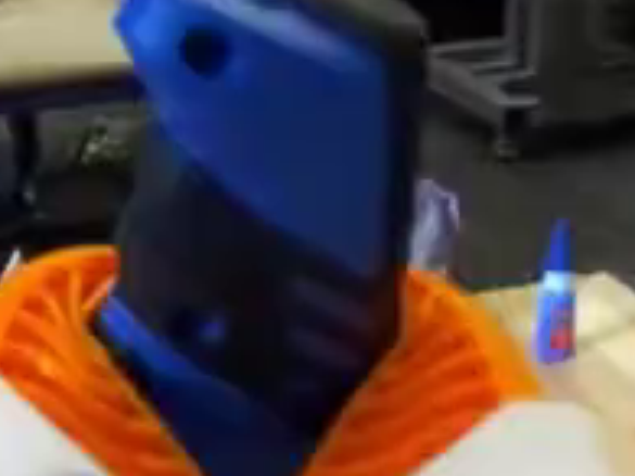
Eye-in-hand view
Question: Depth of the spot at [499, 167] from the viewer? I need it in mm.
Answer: The camera is 3771 mm from the spot at [499, 167].

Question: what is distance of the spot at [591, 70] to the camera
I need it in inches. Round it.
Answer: It's about 163 in away.

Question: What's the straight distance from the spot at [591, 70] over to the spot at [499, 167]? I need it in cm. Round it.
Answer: Somewhere around 63 cm.

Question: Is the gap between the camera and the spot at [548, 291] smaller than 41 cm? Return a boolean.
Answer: False

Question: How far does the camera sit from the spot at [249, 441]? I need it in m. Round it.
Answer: It's 0.15 m away.

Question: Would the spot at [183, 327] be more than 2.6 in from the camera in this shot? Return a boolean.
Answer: True

